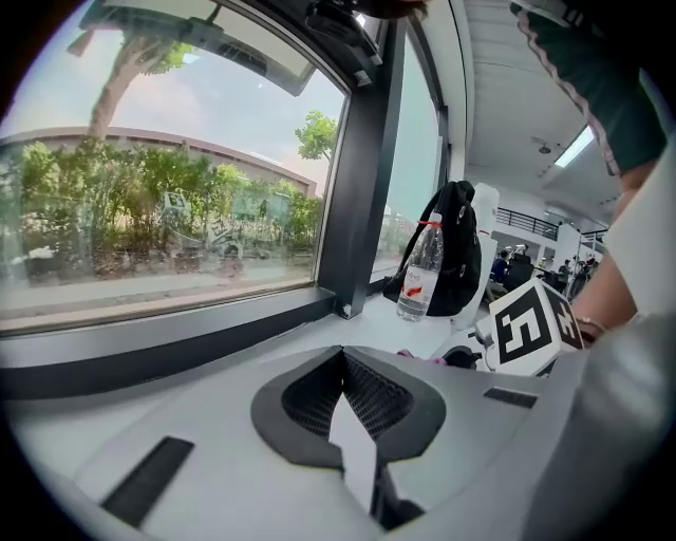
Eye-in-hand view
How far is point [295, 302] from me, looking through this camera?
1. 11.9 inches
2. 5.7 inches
1.
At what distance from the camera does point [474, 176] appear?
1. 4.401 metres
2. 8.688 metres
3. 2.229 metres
3.
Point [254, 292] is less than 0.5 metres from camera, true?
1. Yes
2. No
1.
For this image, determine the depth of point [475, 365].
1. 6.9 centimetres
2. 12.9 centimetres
2.
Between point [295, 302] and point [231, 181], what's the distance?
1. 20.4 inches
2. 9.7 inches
2.
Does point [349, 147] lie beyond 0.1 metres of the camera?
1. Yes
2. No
1.
